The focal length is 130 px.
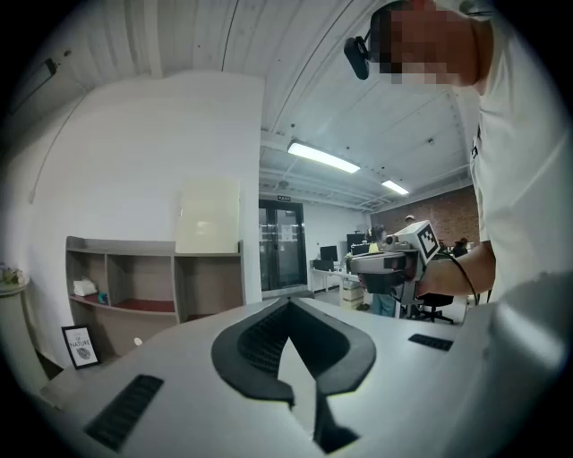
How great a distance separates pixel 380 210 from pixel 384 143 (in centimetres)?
336.6

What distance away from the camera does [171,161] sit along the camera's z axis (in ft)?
1.76

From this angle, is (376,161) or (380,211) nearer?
(376,161)

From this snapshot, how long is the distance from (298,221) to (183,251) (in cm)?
357.7

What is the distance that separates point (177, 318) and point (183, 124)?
1.01 metres

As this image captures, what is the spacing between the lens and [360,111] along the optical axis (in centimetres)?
126.4

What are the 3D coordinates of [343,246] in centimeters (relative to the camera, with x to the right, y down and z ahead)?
(191.8, 57.4, 430.8)

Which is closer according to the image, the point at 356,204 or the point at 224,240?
the point at 224,240

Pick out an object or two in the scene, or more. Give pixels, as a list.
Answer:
- shelf (151,278)

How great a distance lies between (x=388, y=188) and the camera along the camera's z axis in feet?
10.91

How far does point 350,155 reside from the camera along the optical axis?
215.4cm

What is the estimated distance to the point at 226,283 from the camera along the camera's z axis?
1.861ft

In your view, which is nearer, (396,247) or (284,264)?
(396,247)

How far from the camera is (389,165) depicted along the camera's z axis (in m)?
2.32

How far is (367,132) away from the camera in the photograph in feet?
5.23

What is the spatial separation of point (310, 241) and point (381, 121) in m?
3.21

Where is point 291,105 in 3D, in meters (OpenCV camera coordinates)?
(0.064, -1.467, 1.260)

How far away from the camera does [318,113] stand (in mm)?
1367
